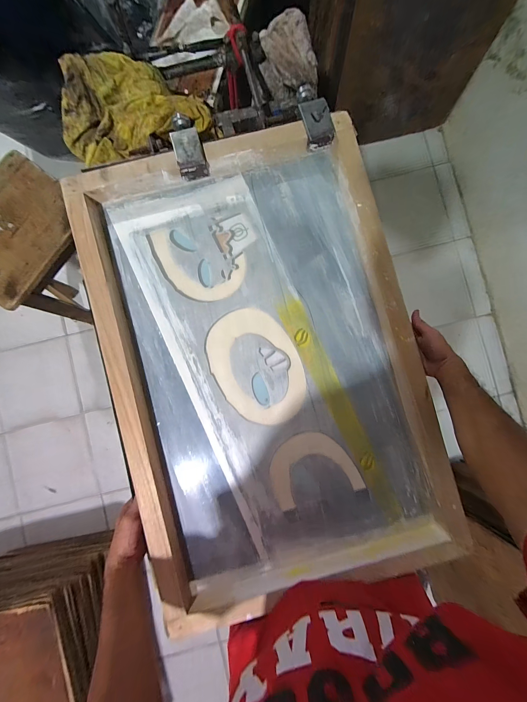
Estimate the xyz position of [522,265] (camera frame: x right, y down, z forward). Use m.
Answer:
(1.120, -0.371, 1.105)

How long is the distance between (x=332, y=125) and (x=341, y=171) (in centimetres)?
8.0

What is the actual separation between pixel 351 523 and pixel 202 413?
0.365 metres

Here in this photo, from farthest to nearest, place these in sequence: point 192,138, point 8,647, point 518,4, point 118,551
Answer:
point 518,4
point 8,647
point 192,138
point 118,551

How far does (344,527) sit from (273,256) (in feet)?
1.835

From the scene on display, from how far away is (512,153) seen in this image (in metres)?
1.060

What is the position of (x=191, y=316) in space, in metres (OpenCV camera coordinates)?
(-0.146, -0.071, 0.517)

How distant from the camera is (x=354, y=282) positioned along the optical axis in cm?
52.6

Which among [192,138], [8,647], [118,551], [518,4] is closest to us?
[118,551]

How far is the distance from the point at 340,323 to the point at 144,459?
0.456 meters

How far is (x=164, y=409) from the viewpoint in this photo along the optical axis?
20.03 inches

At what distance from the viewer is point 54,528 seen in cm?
125.0

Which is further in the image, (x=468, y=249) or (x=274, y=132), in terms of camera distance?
(x=468, y=249)

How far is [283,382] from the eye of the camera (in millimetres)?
513

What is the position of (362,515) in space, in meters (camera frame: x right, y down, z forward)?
(0.194, 0.325, 0.504)

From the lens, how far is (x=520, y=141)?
3.362 ft

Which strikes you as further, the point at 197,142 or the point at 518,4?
the point at 518,4

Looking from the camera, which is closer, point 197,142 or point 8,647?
point 197,142

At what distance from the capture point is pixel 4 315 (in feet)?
4.433

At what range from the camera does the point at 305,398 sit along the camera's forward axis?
0.512 metres

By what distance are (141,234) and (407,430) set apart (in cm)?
67.1

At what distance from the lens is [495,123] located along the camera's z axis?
109.4 centimetres

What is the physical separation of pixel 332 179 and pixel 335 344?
34.4cm
